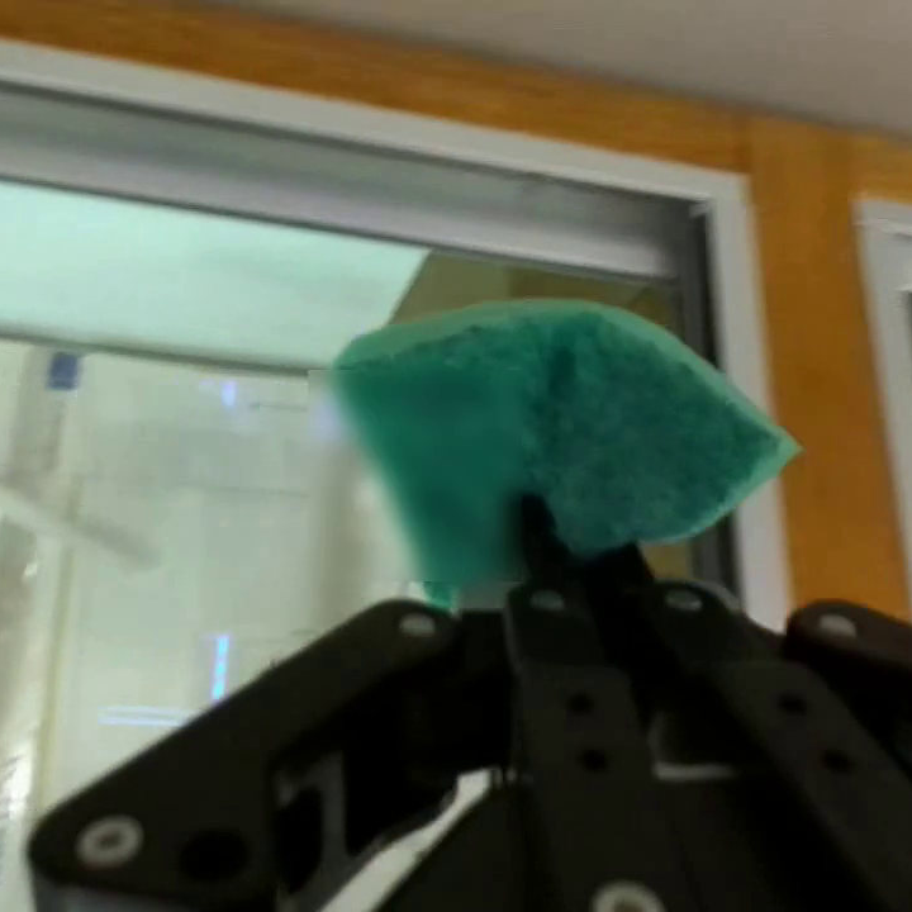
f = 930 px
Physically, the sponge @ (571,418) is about 6.0 centimeters in length.
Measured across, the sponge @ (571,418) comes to 4.3 centimeters.
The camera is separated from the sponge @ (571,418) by 15.3 centimeters.
